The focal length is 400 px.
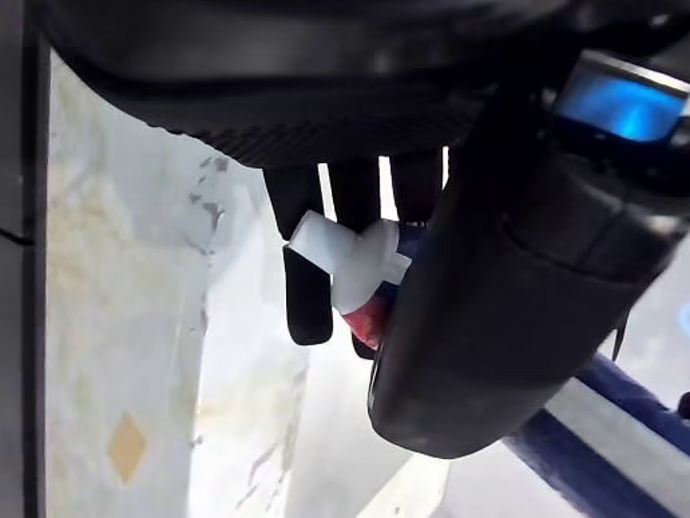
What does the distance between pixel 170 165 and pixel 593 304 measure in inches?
6.79

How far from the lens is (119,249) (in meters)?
0.20

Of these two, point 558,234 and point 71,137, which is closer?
point 558,234

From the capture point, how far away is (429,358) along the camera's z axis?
0.06 m

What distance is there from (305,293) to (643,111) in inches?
4.36

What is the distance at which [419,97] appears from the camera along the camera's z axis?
0.06m

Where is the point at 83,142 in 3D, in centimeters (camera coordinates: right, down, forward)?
(-11.5, -5.1, 19.9)

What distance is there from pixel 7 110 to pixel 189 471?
0.709 ft

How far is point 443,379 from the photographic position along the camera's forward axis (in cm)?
5.9

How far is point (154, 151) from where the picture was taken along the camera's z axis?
0.595 ft

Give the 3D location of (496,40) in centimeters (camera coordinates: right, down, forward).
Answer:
(1.8, -2.5, 4.6)

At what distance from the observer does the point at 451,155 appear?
3.90 inches

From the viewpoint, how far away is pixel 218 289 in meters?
0.19

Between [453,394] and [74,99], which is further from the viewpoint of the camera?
[74,99]

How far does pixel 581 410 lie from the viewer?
61 millimetres

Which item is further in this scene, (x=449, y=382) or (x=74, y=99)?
(x=74, y=99)

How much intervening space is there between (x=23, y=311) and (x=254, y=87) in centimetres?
27.4

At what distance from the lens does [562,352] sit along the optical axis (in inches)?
1.96

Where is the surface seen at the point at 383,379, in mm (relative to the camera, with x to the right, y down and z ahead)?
(7, 21, 70)

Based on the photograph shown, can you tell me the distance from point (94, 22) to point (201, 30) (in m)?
0.02

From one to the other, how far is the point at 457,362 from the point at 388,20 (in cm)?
4.4
